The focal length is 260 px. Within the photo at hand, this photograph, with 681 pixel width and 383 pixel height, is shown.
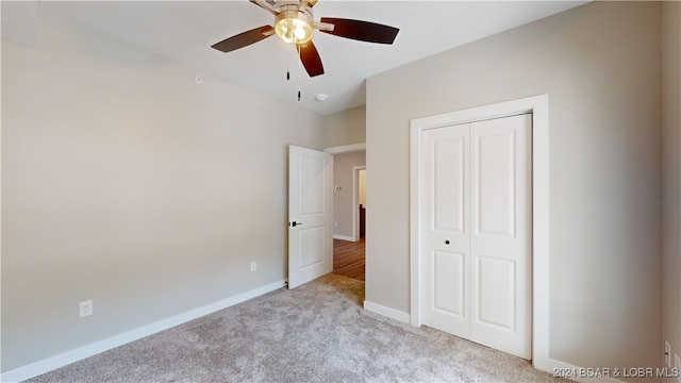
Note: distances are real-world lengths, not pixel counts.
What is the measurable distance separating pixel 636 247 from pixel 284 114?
141 inches

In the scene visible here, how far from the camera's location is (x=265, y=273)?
3.42m

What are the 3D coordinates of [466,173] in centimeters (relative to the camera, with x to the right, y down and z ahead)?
(109, -15, 228)

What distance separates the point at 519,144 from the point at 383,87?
139cm

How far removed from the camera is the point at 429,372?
1.88m

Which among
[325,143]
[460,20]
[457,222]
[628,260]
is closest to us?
[628,260]

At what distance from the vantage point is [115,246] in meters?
2.21

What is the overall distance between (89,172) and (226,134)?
4.10 feet

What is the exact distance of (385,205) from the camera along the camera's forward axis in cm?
275

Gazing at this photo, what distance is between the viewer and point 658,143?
5.12ft

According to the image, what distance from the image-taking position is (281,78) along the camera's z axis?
293cm

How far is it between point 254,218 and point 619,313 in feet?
10.9

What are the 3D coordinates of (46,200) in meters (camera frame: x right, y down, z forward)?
(-2.12, 0.07, 1.89)

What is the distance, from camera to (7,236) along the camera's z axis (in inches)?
69.1

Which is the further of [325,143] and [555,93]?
[325,143]

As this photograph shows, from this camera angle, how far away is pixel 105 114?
85.0 inches

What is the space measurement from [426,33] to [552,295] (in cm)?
220

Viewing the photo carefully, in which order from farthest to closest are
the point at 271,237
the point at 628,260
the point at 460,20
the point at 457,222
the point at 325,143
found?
1. the point at 325,143
2. the point at 271,237
3. the point at 457,222
4. the point at 460,20
5. the point at 628,260

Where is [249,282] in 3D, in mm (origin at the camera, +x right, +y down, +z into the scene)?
(-1117, 1117, 3229)

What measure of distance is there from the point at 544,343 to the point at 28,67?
4.14 meters

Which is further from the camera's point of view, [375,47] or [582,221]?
[375,47]

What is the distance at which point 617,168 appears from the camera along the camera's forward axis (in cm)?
168

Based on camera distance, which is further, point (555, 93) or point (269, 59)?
point (269, 59)
